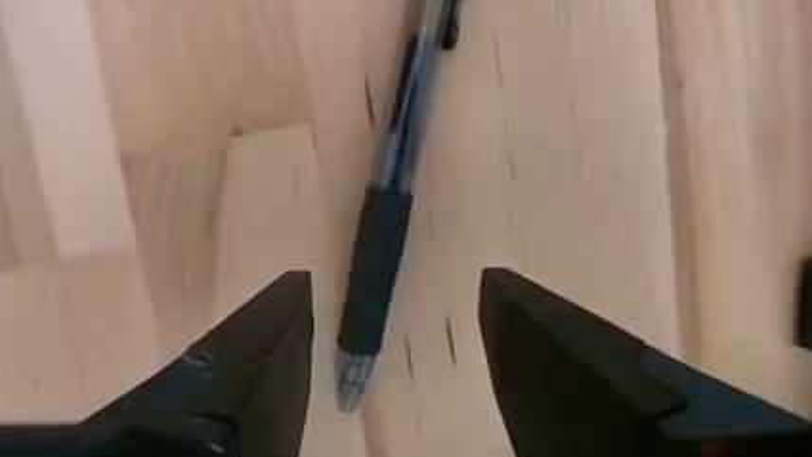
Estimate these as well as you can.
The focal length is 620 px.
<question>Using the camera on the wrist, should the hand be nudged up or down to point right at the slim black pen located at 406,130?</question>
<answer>Up.</answer>
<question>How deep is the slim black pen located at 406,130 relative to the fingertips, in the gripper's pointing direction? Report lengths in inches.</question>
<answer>1.7 inches.</answer>
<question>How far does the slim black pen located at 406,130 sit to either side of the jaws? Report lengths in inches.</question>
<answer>0.2 inches to the right.</answer>
